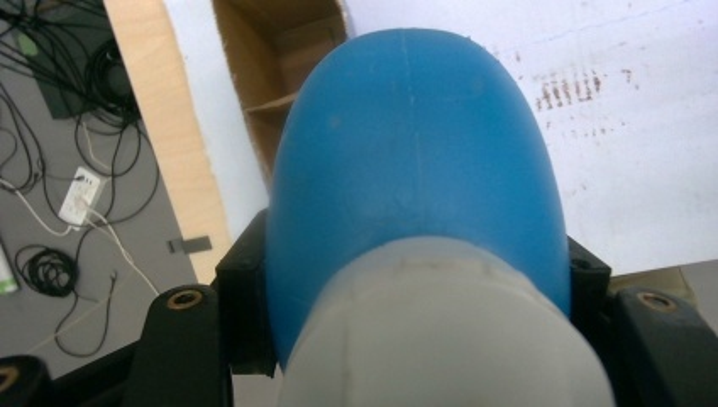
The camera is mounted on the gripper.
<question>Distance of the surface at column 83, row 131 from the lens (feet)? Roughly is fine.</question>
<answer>About 4 feet</answer>
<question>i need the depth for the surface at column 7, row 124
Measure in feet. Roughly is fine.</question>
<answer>About 4 feet</answer>
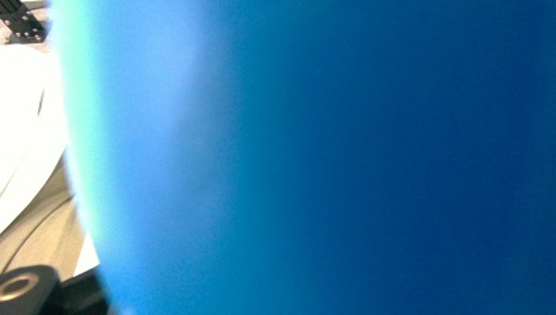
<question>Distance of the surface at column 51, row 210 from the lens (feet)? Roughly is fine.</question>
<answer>About 1 foot</answer>
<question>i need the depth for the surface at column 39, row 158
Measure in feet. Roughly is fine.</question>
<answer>About 1 foot</answer>
